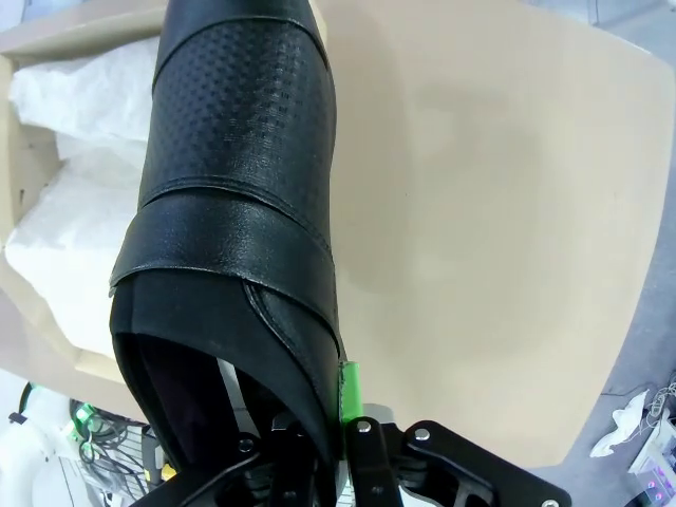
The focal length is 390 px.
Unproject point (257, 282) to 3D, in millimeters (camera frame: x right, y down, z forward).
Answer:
(-17, 4, 90)

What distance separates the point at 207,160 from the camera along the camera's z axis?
0.323 ft

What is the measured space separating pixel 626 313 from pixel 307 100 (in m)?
0.41

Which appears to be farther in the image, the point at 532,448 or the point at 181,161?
the point at 532,448

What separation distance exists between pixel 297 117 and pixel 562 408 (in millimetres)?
454

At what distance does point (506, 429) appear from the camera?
414mm

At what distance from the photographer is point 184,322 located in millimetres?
80

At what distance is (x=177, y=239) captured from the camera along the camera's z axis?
89mm

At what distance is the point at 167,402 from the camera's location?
0.10 m

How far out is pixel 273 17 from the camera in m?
0.11

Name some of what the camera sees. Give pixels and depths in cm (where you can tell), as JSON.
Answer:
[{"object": "shoe", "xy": [231, 191], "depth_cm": 9.7}, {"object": "box", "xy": [22, 158]}]

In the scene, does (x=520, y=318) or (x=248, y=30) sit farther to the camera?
(x=520, y=318)

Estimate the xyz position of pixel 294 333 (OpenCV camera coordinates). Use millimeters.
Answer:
(-9, 16, 93)

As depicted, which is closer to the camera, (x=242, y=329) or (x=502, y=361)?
(x=242, y=329)

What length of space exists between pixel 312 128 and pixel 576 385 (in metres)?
0.43

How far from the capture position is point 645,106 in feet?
0.82

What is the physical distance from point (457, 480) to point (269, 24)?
14.3 centimetres

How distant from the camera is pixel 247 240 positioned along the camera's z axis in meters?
0.09
